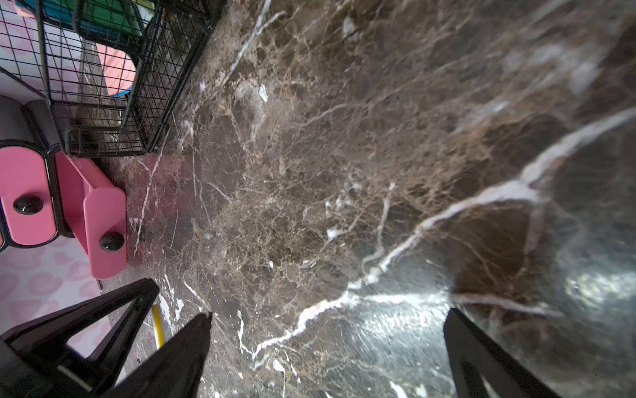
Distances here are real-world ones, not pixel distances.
As the crow flies, pixel <498, 88> to pixel <328, 93> is 0.077m.
In terms of distance to the camera, between pixel <559, 236> and pixel <391, 272> the larger belongs to pixel <391, 272>.
In the depth comparison of pixel <291, 334> and pixel <328, 93>, the closer one is pixel <328, 93>.
Between pixel <498, 88> and pixel <212, 144>, the one lying at greater depth is pixel <212, 144>.
In this image, the depth of pixel <397, 222> is roughly 0.116m.
